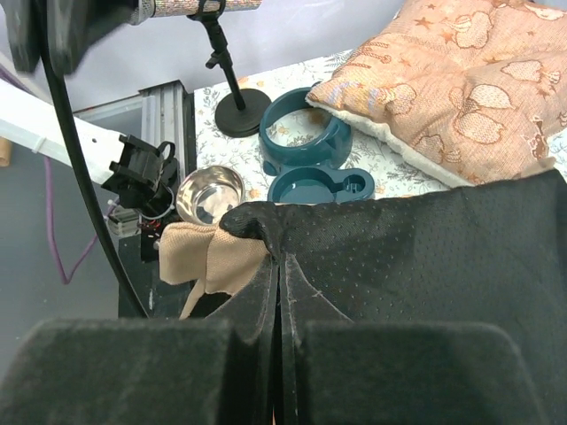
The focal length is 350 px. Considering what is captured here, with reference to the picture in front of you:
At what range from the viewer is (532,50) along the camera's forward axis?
19.52 inches

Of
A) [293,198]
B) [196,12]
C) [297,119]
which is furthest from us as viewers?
[297,119]

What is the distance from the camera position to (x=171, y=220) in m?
0.587

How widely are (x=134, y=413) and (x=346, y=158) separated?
58.1 centimetres

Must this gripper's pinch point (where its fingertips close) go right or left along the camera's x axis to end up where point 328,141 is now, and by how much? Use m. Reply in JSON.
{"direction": "right", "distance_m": 0.069}

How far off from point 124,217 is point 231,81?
302 millimetres

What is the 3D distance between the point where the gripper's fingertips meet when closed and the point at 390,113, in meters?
0.421

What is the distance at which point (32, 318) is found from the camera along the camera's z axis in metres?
0.558

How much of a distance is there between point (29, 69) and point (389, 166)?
1.697 ft

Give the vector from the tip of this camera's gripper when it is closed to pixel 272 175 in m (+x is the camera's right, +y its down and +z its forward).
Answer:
(-0.018, -0.089, 0.448)

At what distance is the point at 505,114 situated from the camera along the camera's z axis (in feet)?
1.493

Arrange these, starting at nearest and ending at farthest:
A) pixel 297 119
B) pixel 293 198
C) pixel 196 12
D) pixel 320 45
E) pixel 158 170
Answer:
pixel 196 12 < pixel 158 170 < pixel 293 198 < pixel 297 119 < pixel 320 45

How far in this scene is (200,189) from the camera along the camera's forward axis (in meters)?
0.597

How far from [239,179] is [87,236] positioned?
0.971 feet

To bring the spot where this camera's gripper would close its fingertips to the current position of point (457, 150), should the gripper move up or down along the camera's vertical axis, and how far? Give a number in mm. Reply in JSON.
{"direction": "up", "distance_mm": 109}

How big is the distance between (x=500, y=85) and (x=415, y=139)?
5.13 inches

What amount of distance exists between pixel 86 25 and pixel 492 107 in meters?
0.493

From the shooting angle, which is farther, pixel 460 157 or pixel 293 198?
pixel 293 198

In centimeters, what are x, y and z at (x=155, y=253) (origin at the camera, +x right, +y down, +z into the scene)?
(-20.9, 6.1, 56.6)

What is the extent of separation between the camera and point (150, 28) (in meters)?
0.641

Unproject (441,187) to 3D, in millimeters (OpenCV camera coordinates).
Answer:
(244, -45, 535)

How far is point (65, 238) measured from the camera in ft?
2.031

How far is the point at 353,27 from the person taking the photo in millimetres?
711

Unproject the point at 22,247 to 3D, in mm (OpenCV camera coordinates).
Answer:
(-476, 57, 627)

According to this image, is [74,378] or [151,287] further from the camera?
[151,287]

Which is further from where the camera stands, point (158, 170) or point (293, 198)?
point (293, 198)

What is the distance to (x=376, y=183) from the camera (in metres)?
0.555
